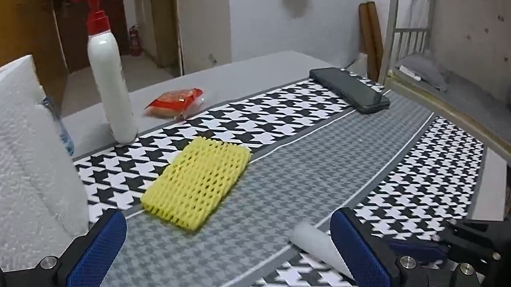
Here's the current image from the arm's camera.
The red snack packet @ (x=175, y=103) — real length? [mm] approx. 87 millimetres
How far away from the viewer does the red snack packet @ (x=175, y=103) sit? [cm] approx. 34.8 centimetres
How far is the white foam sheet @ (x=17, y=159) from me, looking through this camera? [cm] approx. 10.1 centimetres
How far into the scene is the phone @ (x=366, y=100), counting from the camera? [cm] approx. 35.4 centimetres
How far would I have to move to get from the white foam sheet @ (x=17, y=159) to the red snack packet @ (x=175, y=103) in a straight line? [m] approx. 0.258 metres
